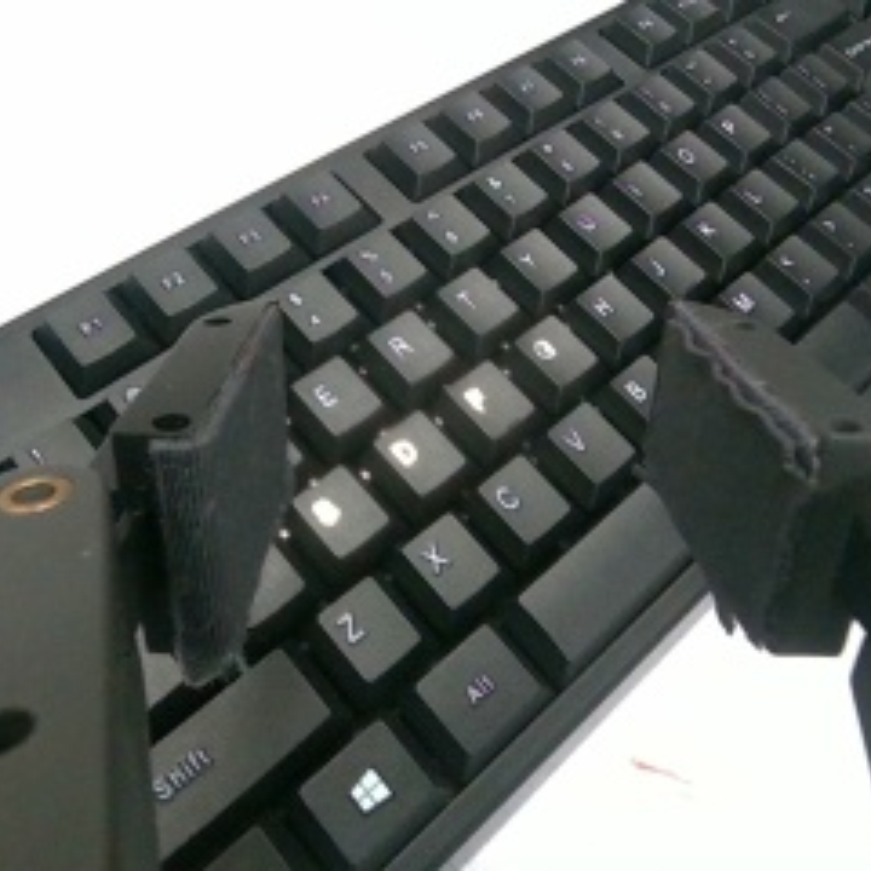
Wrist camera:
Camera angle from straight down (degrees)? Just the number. 29
